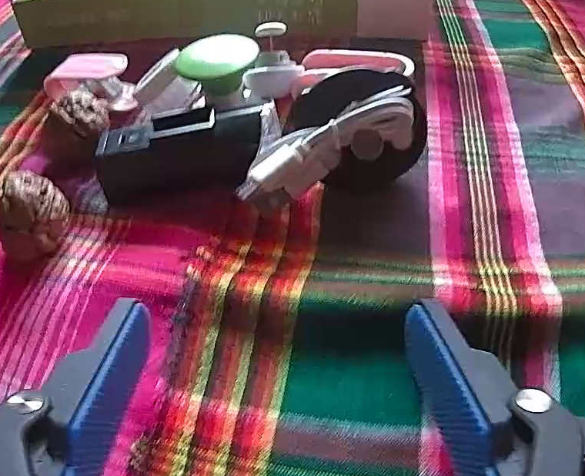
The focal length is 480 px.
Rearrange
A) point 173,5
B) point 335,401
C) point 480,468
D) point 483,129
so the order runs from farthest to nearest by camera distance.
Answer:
point 173,5 → point 483,129 → point 335,401 → point 480,468

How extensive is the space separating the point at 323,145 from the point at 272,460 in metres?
0.095

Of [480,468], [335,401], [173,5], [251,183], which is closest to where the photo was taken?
[480,468]

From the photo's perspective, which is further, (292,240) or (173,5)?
(173,5)

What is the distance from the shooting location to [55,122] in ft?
0.549

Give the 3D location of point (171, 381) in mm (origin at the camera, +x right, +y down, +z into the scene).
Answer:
(-33, 40, 123)

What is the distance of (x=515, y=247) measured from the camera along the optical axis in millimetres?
144

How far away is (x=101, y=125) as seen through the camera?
0.569 feet

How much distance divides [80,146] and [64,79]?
0.047 metres

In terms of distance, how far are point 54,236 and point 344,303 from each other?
0.098m

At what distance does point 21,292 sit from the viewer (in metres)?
0.141

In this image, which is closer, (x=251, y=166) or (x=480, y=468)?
(x=480, y=468)

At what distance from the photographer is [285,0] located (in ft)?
0.702

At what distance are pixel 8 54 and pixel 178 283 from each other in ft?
0.765

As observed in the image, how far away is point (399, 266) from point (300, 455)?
64 mm

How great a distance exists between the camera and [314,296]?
0.131m

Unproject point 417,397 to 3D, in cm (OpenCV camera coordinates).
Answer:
(3.3, 4.2, 11.7)

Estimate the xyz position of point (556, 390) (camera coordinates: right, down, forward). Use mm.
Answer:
(73, 44, 113)

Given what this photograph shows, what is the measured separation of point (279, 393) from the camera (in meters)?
0.120

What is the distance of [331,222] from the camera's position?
15.5 cm

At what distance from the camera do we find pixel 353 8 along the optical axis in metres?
0.214
